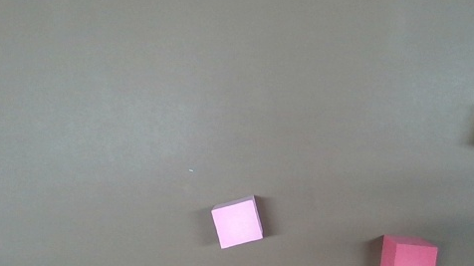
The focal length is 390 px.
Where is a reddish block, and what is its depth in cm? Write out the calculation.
Location: (409, 258)
Endpoints: (381, 257), (435, 263)
Size in pixels = sqrt((435 - 381)**2 + (263 - 257)**2) = 54 px
Real size ~ 7.8 cm
Distance = focal length * real size / size in pixels = 390 * 7.8 / 54 = 56.3 cm
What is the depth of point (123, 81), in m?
0.61
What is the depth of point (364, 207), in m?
0.61
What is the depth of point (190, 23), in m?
0.59
